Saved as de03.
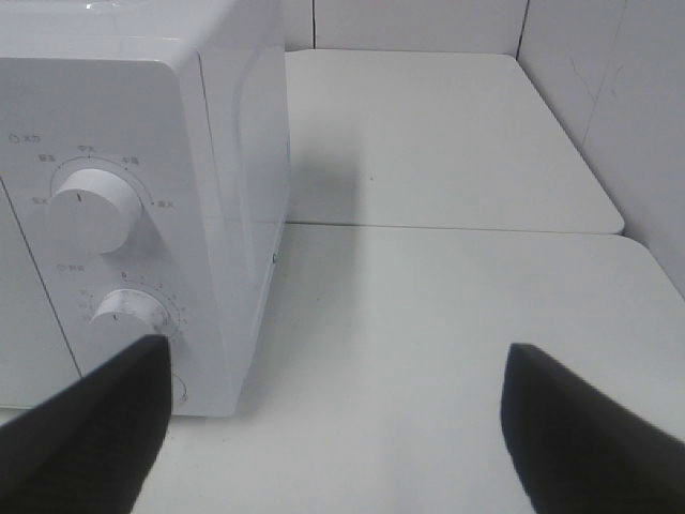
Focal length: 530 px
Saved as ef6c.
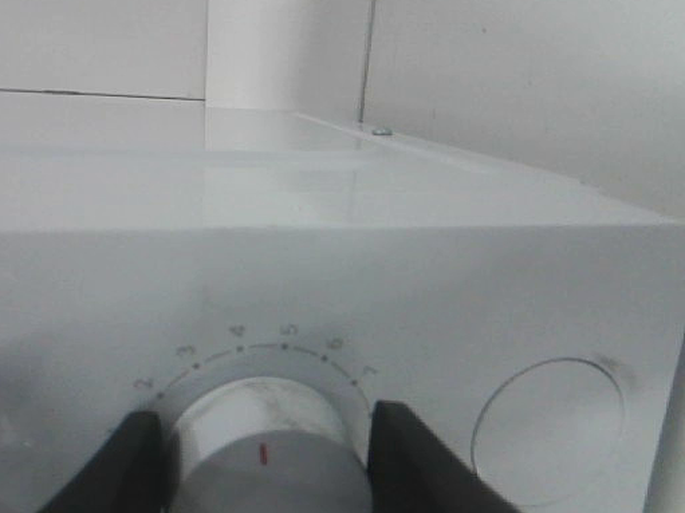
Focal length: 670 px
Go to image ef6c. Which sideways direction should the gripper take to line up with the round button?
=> right
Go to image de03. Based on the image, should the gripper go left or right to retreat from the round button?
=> right
